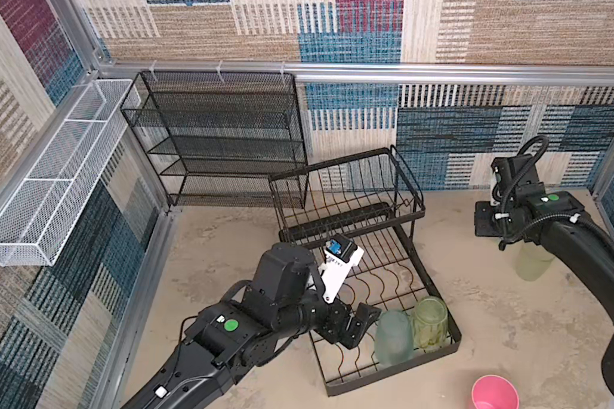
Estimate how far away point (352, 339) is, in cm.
64.6
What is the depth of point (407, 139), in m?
1.149
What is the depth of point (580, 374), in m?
0.911
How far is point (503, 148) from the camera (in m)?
1.182
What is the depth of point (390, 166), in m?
0.968
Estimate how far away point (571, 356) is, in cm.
93.9
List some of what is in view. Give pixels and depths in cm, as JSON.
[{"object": "bright green translucent cup", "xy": [430, 313], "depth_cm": 89.1}, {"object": "teal translucent cup", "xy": [394, 335], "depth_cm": 83.2}]
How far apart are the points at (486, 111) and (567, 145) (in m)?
0.249
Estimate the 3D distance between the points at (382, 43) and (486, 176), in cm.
48.6
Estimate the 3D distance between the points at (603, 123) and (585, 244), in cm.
67.1
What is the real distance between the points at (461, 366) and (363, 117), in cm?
61.6
